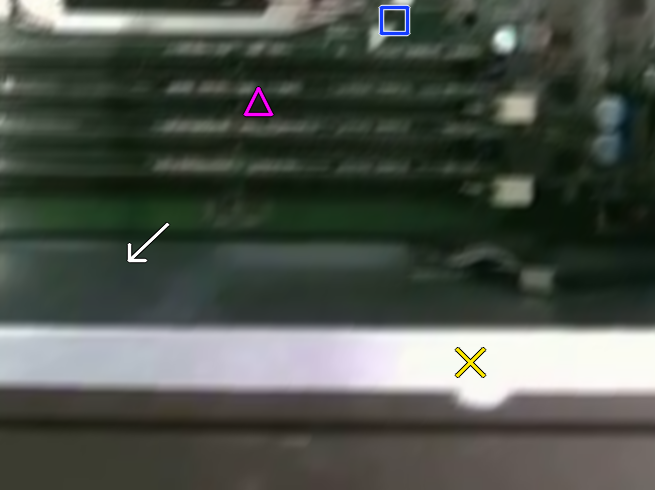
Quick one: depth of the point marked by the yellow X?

0.10 meters.

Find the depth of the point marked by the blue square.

0.24 meters.

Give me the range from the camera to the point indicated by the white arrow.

0.22 meters.

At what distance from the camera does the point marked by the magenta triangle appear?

0.24 meters.

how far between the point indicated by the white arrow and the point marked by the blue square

0.09 meters.

